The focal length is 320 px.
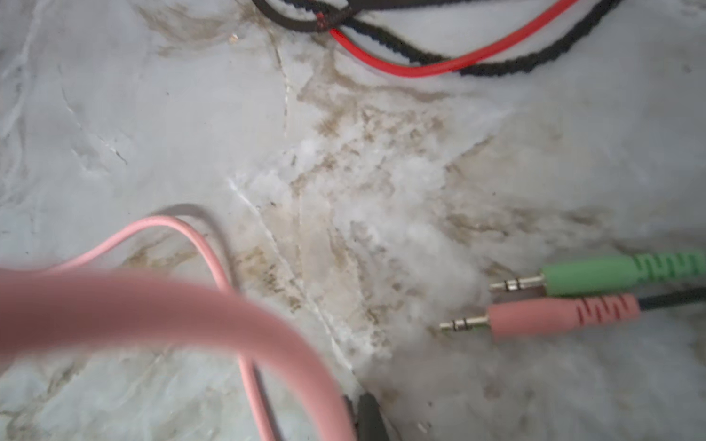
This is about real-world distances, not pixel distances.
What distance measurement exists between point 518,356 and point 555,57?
0.088 m

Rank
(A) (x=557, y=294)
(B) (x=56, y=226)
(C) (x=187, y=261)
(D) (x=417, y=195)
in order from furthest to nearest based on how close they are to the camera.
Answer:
1. (B) (x=56, y=226)
2. (C) (x=187, y=261)
3. (D) (x=417, y=195)
4. (A) (x=557, y=294)

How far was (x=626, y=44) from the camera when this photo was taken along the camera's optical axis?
0.323ft

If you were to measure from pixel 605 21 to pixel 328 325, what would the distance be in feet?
0.420

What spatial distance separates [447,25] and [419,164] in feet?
0.169

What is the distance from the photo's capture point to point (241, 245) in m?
0.126

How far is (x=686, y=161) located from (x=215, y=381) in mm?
161

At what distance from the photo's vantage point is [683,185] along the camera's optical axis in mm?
86

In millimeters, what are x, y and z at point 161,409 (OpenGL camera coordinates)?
(-73, -68, -120)

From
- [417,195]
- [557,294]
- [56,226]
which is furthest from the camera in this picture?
[56,226]

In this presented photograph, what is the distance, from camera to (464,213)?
10.2 centimetres

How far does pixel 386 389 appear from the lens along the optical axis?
9.7 cm

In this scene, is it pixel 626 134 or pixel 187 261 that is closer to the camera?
pixel 626 134

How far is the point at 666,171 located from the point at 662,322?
0.039 metres

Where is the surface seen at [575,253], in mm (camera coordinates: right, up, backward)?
(63, -9, -90)

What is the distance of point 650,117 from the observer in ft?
0.301

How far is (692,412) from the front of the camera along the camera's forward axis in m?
0.074

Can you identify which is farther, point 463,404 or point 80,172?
point 80,172

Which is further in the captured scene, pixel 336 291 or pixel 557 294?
pixel 336 291

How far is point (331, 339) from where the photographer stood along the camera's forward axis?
10.6 centimetres

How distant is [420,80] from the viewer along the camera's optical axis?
118mm

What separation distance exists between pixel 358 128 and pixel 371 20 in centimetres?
4.4

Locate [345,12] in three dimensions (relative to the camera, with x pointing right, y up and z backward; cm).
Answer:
(-0.3, 7.7, -12.8)
